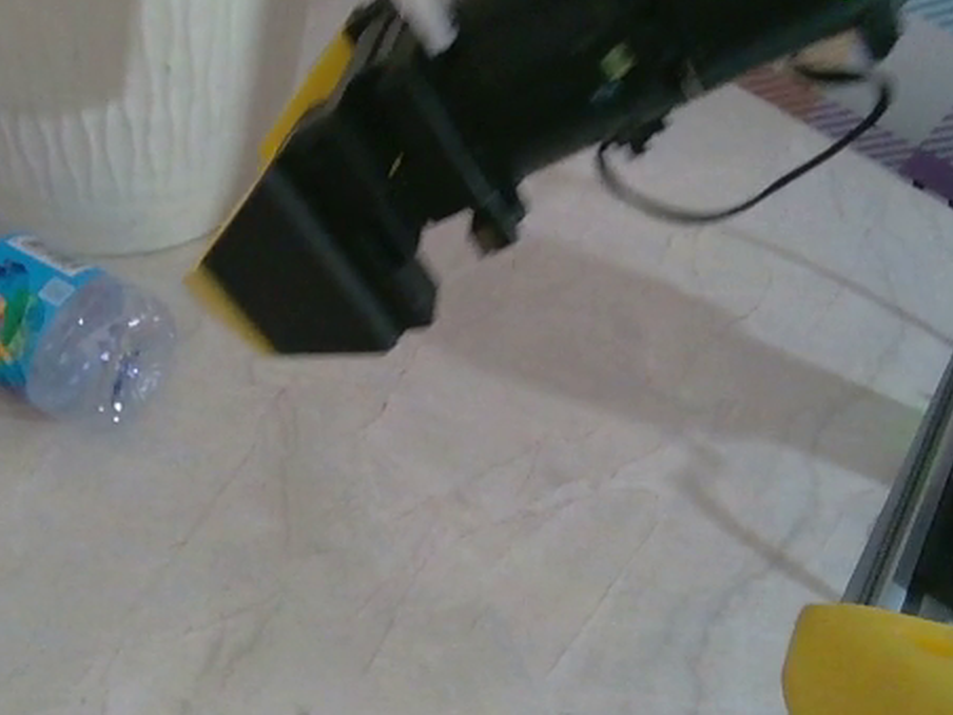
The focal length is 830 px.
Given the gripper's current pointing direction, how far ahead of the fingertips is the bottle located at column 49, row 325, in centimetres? Roughly 25.7 cm.
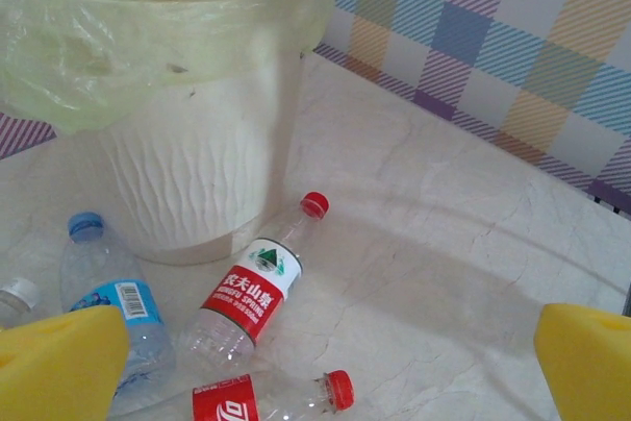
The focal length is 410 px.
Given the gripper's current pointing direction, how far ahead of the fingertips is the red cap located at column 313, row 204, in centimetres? Roughly 35.0 cm.
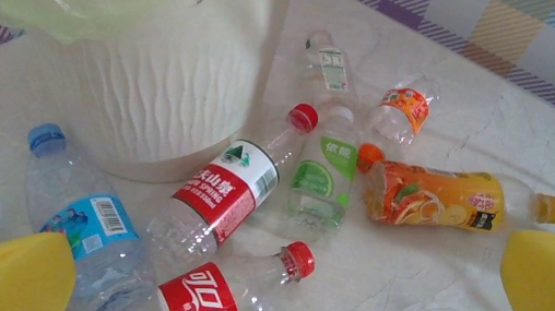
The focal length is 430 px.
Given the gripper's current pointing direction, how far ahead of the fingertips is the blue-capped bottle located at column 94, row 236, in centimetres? Roughly 17.7 cm.
